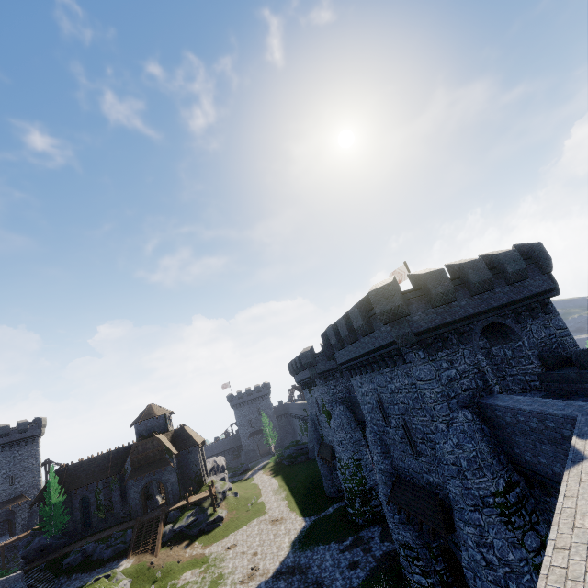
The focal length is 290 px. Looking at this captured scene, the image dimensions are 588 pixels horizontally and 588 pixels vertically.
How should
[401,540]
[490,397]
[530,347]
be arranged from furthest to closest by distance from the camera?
[401,540], [530,347], [490,397]

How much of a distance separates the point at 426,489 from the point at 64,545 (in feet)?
151

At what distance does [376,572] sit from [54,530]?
4102 centimetres

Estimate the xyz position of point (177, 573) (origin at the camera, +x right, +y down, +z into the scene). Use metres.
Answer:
(-11.46, 27.58, 28.98)

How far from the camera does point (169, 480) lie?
40531mm

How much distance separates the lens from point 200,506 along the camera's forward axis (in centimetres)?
3969

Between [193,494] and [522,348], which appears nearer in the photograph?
[522,348]

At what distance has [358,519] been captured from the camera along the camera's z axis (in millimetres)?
28109

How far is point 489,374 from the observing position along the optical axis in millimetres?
14570

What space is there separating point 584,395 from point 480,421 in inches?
176

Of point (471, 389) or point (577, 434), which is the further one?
point (471, 389)

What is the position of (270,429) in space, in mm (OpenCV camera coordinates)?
(-5588, 32323, 70125)

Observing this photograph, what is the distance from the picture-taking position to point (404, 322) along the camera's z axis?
1437cm

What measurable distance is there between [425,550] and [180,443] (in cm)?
3774

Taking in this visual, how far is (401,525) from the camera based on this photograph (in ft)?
62.2

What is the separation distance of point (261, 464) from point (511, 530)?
63.3m

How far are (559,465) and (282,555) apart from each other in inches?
1035

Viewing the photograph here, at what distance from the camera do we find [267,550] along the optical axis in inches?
1105

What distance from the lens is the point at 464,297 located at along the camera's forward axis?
15.6 metres

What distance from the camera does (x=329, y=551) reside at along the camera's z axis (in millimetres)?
25172

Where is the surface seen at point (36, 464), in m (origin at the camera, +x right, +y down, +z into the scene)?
(-45.50, 30.09, 51.91)

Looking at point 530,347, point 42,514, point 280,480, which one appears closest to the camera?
point 530,347

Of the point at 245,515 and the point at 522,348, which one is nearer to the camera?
the point at 522,348
